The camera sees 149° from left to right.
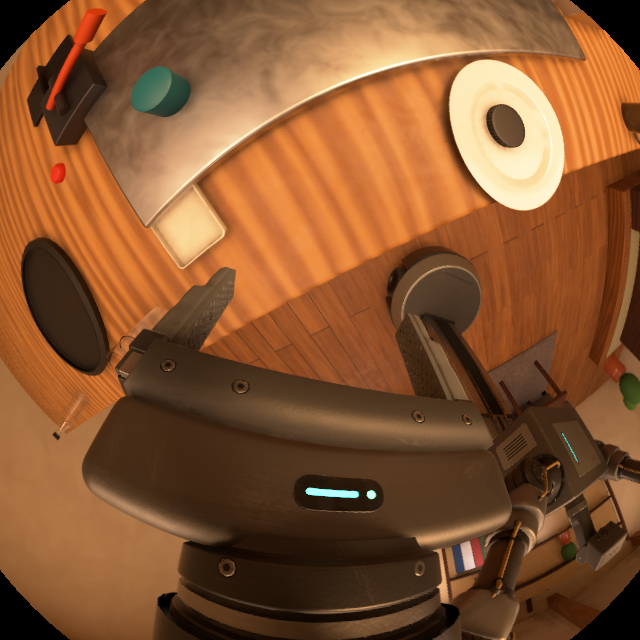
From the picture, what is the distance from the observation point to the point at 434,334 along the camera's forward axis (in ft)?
3.400

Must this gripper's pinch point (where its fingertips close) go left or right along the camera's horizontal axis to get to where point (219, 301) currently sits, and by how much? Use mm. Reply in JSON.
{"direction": "left", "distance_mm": 54}

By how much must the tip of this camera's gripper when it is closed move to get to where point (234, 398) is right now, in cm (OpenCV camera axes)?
(-2.1, 2.9, -9.8)

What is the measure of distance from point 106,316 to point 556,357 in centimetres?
330.3

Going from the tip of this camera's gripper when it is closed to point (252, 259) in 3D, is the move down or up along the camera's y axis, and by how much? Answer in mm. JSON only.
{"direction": "up", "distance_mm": 82}

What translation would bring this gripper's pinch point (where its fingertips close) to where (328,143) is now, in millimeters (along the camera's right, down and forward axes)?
(11, -223, 113)

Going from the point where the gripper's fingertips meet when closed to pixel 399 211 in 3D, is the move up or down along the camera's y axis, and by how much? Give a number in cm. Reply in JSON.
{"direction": "up", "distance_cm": 14.4}

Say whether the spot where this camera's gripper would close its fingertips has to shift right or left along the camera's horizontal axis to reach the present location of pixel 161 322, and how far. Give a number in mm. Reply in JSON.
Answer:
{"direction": "left", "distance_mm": 64}

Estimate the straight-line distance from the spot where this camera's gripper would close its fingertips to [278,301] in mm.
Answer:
251

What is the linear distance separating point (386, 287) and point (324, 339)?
51.9 centimetres

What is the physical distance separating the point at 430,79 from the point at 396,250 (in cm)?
109.8

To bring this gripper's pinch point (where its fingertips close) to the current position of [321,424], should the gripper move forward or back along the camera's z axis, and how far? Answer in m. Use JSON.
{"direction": "back", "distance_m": 0.097}

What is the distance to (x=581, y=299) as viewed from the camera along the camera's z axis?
1.346m

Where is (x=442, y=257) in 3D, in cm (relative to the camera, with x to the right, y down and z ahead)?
(59.6, -30.4, 106.2)

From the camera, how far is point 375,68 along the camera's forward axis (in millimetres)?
183

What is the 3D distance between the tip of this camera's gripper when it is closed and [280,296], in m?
0.246

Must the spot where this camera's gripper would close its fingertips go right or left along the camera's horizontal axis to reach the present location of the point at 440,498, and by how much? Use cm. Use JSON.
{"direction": "right", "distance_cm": 2.8}

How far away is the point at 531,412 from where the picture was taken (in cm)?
39.5

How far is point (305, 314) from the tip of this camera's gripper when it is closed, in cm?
133.9

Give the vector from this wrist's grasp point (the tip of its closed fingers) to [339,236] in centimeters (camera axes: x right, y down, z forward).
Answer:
(2.7, -10.9, 18.4)
